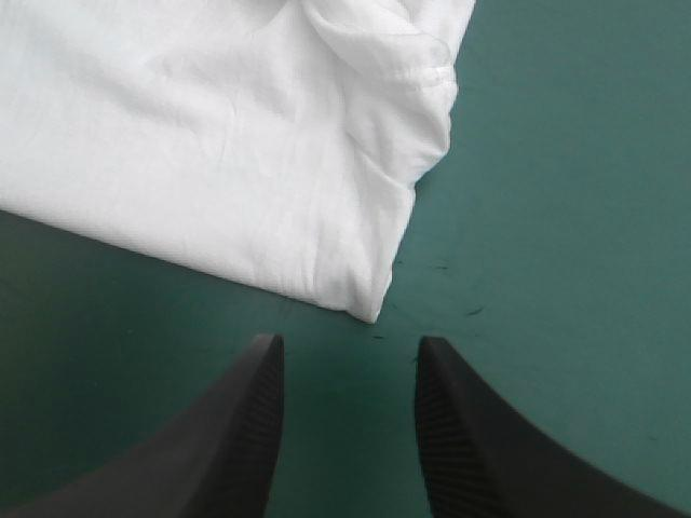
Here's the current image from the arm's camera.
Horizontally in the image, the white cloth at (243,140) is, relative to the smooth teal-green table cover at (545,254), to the left.
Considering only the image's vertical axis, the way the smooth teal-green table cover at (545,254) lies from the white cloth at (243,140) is down.
